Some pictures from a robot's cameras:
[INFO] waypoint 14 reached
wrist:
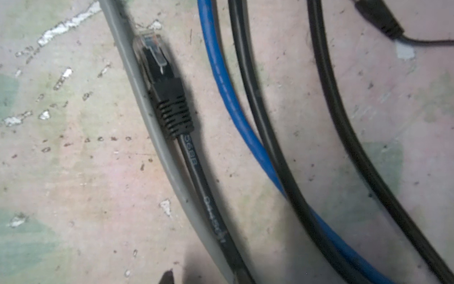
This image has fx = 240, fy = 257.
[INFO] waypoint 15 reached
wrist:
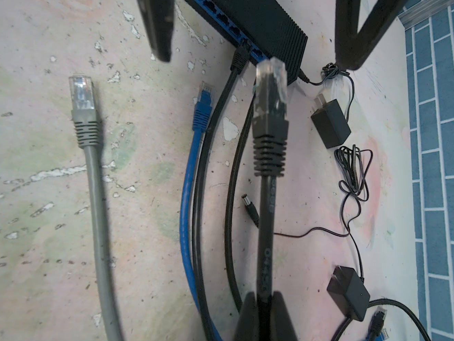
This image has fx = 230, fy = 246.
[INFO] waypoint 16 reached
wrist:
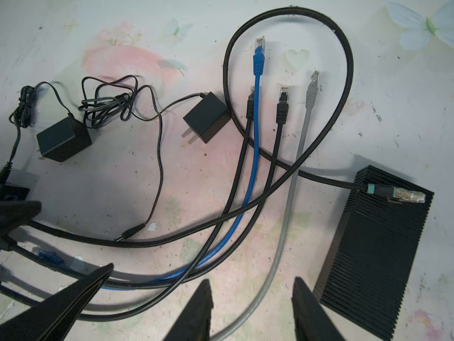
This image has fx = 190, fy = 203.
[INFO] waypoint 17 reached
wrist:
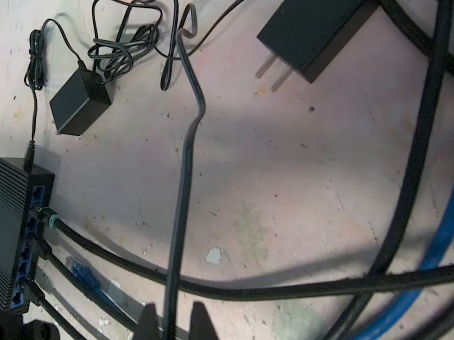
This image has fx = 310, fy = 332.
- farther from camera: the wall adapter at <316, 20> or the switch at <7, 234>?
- The switch, I'd say.
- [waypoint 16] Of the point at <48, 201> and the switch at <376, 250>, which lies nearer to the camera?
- Pretty sure it's the switch at <376, 250>.
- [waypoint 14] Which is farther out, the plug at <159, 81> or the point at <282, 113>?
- It would be the point at <282, 113>.
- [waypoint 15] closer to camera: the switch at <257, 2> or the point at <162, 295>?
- Going with the point at <162, 295>.
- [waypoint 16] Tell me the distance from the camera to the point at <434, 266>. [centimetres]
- Looks like 17.2 cm.
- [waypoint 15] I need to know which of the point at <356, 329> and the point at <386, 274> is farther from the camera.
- The point at <386, 274>, by depth.
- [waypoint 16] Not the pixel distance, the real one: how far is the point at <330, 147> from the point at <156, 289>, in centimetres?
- I'd say 26.1 cm.
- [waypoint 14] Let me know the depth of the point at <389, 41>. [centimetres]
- About 13.3 cm.
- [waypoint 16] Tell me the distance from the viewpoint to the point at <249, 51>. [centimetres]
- Looks like 29.2 cm.
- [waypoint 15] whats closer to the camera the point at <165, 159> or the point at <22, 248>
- The point at <22, 248> is the nearer one.
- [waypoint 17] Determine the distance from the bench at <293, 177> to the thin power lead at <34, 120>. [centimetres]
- About 25.9 cm apart.
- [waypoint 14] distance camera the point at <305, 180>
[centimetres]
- Depth: 12.1 cm.
